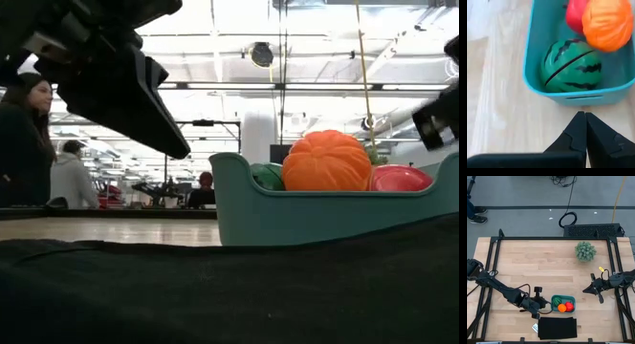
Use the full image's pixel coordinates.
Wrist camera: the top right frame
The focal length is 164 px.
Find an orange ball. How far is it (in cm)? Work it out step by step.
Position in the image: (608, 24)
Edge pixels: (583, 25), (632, 25)
Size in the image = 632 - 583 = 49 px
Actual size ≈ 4.3 cm
Depth = focal length * actual size / size in the image = 164 * 4.3 / 49 = 14.4 cm
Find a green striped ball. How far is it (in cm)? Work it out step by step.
Position in the image: (570, 66)
Edge pixels: (541, 65), (600, 61)
Size in the image = sqrt((600 - 541)^2 + (65 - 61)^2) = 59 px
Actual size ≈ 5.5 cm
Depth = focal length * actual size / size in the image = 164 * 5.5 / 59 = 15.3 cm
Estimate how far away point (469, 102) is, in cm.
22.4
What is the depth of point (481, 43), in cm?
26.4
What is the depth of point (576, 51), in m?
0.143
